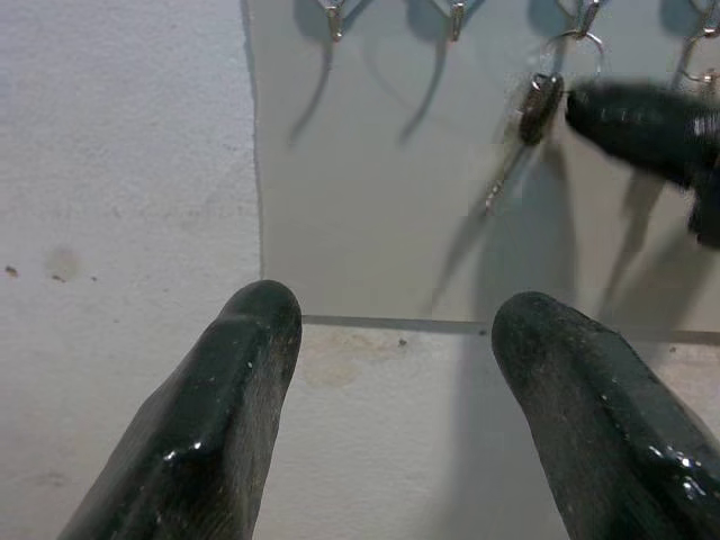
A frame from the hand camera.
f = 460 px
Please tell me the depth of the dark key at <538, 107> as seen from the camera.
Options: 241 millimetres | 162 millimetres
Answer: 241 millimetres
Is the distance from the camera to the spot at pixel <217, 72> smaller than the distance from the camera to the spot at pixel <60, 222>?
Options: No | Yes
Answer: Yes
please estimate depth for the spot at pixel <237, 395>
Options: 63 millimetres | 26 millimetres | 97 millimetres | 40 millimetres
Answer: 63 millimetres
Estimate the camera's range to the spot at pixel <259, 251>.
Options: 290 millimetres | 170 millimetres | 100 millimetres | 59 millimetres
Answer: 290 millimetres
Determine whether the spot at pixel <365, 304> is positioned at a distance of less than 100 millimetres from the camera.
Options: No | Yes
Answer: No
The spot at pixel <106, 367> is less than 530 millimetres from camera, true?
Options: No | Yes
Answer: Yes
Tell me the distance from the camera to the spot at pixel <420, 56>.
Options: 506 millimetres | 239 millimetres
Answer: 239 millimetres
